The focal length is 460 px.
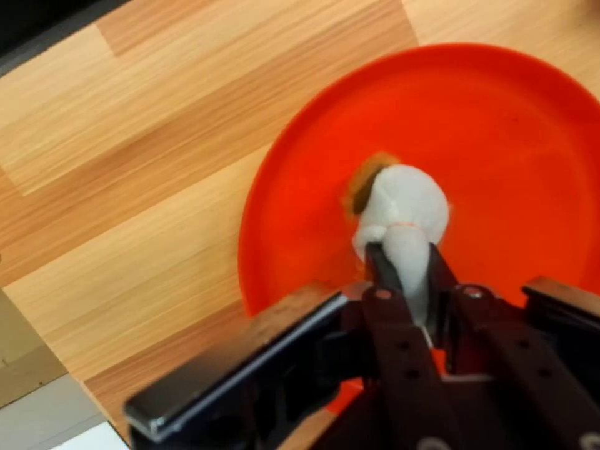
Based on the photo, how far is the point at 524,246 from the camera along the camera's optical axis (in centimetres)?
23.2

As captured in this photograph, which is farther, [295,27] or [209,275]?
[209,275]

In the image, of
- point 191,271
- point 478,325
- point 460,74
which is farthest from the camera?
point 191,271

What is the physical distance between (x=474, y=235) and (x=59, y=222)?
0.674 ft

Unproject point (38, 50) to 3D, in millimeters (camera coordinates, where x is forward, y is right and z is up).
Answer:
(801, -436, 292)

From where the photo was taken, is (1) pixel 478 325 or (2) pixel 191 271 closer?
(1) pixel 478 325

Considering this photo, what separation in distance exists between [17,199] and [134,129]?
0.065 meters

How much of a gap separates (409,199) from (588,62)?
116 mm

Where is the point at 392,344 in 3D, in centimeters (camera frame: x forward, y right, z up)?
(9.7, 2.0, -2.6)

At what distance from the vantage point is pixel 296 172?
0.216 meters

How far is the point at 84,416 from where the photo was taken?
35.1cm

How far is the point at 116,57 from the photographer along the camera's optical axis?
0.690 feet

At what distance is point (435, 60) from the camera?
0.200m

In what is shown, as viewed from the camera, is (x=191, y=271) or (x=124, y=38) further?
(x=191, y=271)

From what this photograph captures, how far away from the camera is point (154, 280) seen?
0.779 feet

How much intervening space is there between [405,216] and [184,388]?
0.127 meters

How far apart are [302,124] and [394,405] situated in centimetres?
14.9

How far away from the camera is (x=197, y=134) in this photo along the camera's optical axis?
0.719 feet

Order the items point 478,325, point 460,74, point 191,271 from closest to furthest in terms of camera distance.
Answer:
point 478,325
point 460,74
point 191,271

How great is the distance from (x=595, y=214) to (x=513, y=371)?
17.8cm

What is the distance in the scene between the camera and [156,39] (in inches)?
8.21

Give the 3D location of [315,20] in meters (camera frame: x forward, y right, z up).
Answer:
(0.207, 0.007, 0.092)

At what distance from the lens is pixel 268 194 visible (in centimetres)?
21.6
